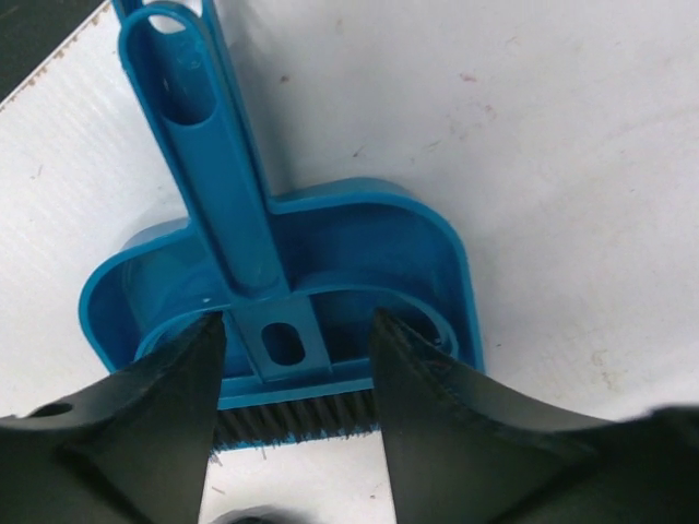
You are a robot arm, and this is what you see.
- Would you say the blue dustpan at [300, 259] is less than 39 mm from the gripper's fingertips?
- yes
